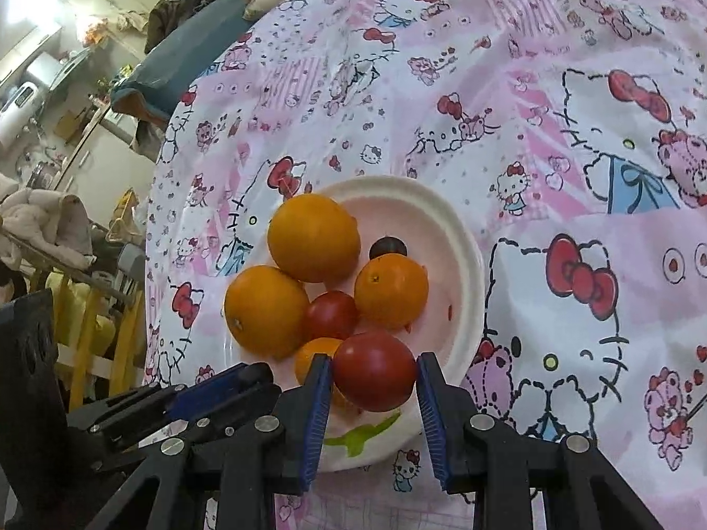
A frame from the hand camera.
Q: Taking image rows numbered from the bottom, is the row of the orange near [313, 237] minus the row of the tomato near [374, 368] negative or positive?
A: positive
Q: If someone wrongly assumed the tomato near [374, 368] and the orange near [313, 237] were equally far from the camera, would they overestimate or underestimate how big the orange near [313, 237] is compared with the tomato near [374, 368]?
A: underestimate
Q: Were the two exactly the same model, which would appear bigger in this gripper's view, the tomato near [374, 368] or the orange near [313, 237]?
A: the tomato
